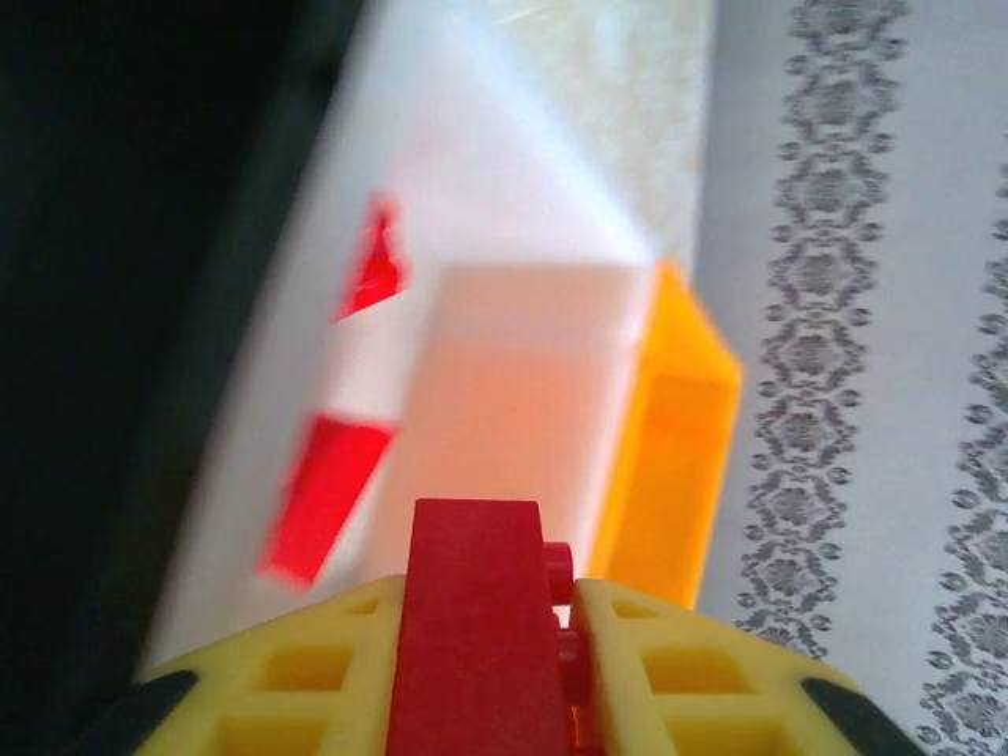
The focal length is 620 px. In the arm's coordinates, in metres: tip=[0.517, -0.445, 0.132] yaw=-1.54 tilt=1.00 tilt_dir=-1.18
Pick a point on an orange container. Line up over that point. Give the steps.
Orange container: pixel (678, 457)
Going straight down, the gripper lands at: (363, 561)
Error right in the image ≈ 0.209 m
Error up in the image ≈ -0.030 m (as if seen from straight overhead; perspective puts the point's pixel above the landing spot)
Image right, in the arm's axes = (cos(yaw), sin(yaw)) = (cos(-1.54), sin(-1.54)) = (0.031, -1.000)
Image up, in the arm's axes = (-sin(yaw), cos(yaw)) = (1.000, 0.031)
Move = error right · image right + error up · image up = 0.209 · (0.031, -1.000) + (-0.030) · (1.000, 0.031) = (-0.024, -0.210) m
Target = tip + move = (0.517, -0.445) + (-0.024, -0.210) = (0.493, -0.655) m
Length of the move = √((-0.024)² + (-0.210)²) = 0.211 m
Already lined up (within 0.02 m)? 0.211 ≥ 0.02, so no
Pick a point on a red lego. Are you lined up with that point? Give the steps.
Red lego: pixel (474, 632)
Going straight down, the gripper lands at: (363, 561)
Error right in the image ≈ -0.019 m (as if seen from straight overhead; perspective puts the point's pixel right of the landing spot)
Error up in the image ≈ 0.009 m (as if seen from straight overhead; perspective puts the point's pixel below the landing spot)
Image right, in the arm's axes = (cos(yaw), sin(yaw)) = (cos(-1.54), sin(-1.54)) = (0.031, -1.000)
Image up, in the arm's axes = (-sin(yaw), cos(yaw)) = (1.000, 0.031)
Move = error right · image right + error up · image up = -0.019 · (0.031, -1.000) + 0.009 · (1.000, 0.031) = (0.008, 0.019) m
Target = tip + move = (0.517, -0.445) + (0.008, 0.019) = (0.525, -0.426) m
Length of the move = √(0.008² + 0.019²) = 0.021 m
Lined up (within 0.02 m)? 0.021 ≥ 0.02, so no
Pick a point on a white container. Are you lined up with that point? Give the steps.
White container: pixel (520, 396)
Going straight down, the gripper lands at: (363, 561)
Error right in the image ≈ 0.094 m
Error up in the image ≈ 0.014 m
Image right, in the arm's axes = (cos(yaw), sin(yaw)) = (cos(-1.54), sin(-1.54)) = (0.031, -1.000)
Image up, in the arm's axes = (-sin(yaw), cos(yaw)) = (1.000, 0.031)
Move = error right · image right + error up · image up = 0.094 · (0.031, -1.000) + 0.014 · (1.000, 0.031) = (0.017, -0.094) m
Target = tip + move = (0.517, -0.445) + (0.017, -0.094) = (0.534, -0.539) m
Length of the move = √(0.017² + (-0.094)²) = 0.096 m
Lined up (within 0.02 m)? 0.096 ≥ 0.02, so no
